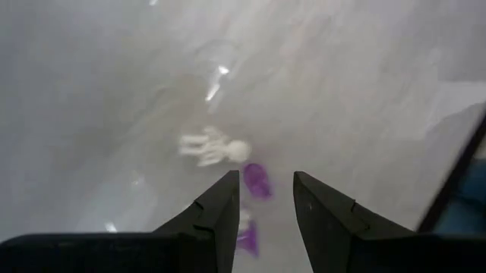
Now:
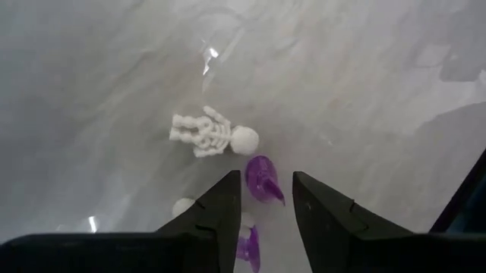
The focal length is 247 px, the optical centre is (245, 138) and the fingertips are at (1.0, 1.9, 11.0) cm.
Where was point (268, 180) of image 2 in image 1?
[260, 182]
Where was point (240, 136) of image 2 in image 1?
[234, 148]
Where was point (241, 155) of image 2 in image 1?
[236, 163]
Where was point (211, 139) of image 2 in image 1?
[211, 151]
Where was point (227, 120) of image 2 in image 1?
[225, 136]
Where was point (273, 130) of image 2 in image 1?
[263, 141]
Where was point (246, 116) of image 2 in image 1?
[240, 131]
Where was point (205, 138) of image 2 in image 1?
[206, 151]
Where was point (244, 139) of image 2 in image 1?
[238, 150]
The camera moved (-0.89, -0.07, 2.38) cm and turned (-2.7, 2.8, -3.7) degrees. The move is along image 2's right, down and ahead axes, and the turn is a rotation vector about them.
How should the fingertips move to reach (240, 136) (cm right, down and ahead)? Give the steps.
In image 1: (234, 148)
Lens distortion: small
Corrected for the turn = (234, 148) rotated by (2.7, -2.8, 3.7) degrees = (222, 135)
Disparity in x = 222 - 240 = -18 px
Pixels from centre = 222 - 245 = -23 px
Depth = (focal length · move right - pixels from centre · move ahead) / disparity = (247 · (-0.89) - (-23) · 2.38) / (-18) = (-219.83 - (-54.74)) / (-18) = -165.09 / (-18) = 9.2 cm
Right of the camera = (x - centre x) · depth / focal length = (240 - 245) · 9.2 / 247 = -0.2 cm
Down from the camera = (y - centre y) · depth / focal length = (136 - 138) · 9.2 / 247 = -0.1 cm
Offset = (right, down, depth) - fingertips = (-0.2, -0.1, 9.2) - (1.0, 1.9, 11.0) = (-1.2, -2.0, -1.8) cm
If I closed now, would that point be between the fingertips? no
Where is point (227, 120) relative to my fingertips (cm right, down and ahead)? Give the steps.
In image 1: (225, 136)
Lens distortion: small
Corrected for the turn = (225, 136) rotated by (2.7, -2.8, 3.7) degrees = (213, 123)
Disparity in x = 213 - 227 = -14 px
Pixels from centre = 213 - 245 = -32 px
Depth = (focal length · move right - pixels from centre · move ahead) / disparity = (247 · (-0.89) - (-32) · 2.38) / (-14) = (-219.83 - (-76.16)) / (-14) = -143.67 / (-14) = 10.3 cm
Right of the camera = (x - centre x) · depth / focal length = (227 - 245) · 10.3 / 247 = -0.8 cm
Down from the camera = (y - centre y) · depth / focal length = (120 - 138) · 10.3 / 247 = -0.8 cm
Offset = (right, down, depth) - fingertips = (-0.8, -0.8, 10.3) - (1.0, 1.9, 11.0) = (-1.8, -2.7, -0.7) cm
If I closed now, would that point be between the fingertips? no
